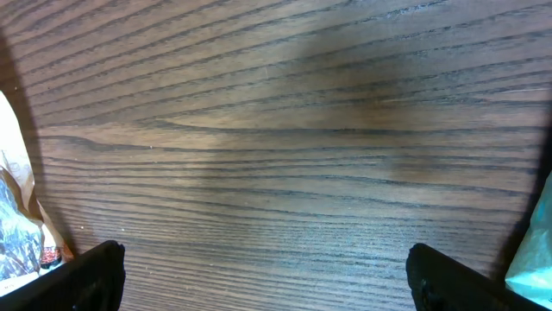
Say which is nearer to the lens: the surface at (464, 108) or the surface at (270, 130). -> the surface at (464, 108)
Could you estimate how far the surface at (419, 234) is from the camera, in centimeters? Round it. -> about 12 centimeters
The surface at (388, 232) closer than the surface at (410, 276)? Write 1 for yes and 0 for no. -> 0
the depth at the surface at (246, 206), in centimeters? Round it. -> about 15 centimeters
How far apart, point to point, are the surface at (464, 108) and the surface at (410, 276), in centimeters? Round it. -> about 7 centimeters
